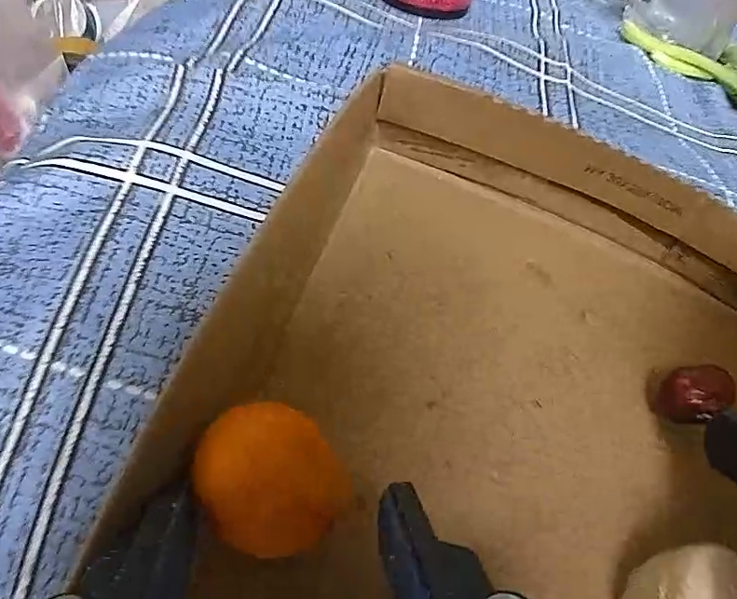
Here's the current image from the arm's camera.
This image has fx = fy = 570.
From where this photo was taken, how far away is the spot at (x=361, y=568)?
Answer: 132 mm
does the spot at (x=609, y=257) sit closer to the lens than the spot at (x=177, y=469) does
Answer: no
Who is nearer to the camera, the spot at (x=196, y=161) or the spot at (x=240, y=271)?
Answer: the spot at (x=240, y=271)
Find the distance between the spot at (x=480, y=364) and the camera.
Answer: 172 mm
